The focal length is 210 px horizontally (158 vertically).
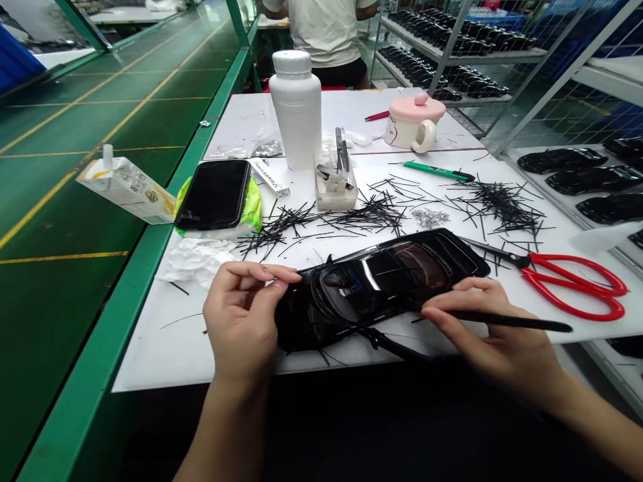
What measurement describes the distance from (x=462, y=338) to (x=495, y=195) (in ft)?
1.066

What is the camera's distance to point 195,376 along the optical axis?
8.34 inches

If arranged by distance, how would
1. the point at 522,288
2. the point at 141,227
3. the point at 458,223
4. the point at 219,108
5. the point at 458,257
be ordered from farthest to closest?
the point at 219,108 → the point at 141,227 → the point at 458,223 → the point at 522,288 → the point at 458,257

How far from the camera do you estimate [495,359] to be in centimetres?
14.2

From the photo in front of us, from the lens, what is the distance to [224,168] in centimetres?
35.0

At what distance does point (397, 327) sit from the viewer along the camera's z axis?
22.3cm

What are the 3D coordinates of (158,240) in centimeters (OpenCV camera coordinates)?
(-23.7, 0.0, 32.2)

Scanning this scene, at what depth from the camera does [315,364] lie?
0.206 metres

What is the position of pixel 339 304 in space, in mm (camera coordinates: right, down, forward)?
(18, 81, 204)

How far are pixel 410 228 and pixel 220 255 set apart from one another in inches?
9.92

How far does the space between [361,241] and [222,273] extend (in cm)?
18.2

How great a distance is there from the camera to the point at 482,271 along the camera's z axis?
211 millimetres

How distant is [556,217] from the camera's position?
30.8cm

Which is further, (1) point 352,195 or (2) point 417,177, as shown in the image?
(2) point 417,177

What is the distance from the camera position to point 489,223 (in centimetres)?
30.2

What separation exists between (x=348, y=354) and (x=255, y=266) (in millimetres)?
151

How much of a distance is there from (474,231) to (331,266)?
0.227 metres

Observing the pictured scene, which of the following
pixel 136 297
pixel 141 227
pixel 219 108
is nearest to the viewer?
pixel 136 297

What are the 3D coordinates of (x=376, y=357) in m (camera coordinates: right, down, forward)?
(0.055, 0.151, 0.207)

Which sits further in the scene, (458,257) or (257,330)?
(458,257)

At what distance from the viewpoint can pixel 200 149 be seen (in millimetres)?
471

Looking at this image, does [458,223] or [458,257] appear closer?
[458,257]

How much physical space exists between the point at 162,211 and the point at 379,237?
1.038ft
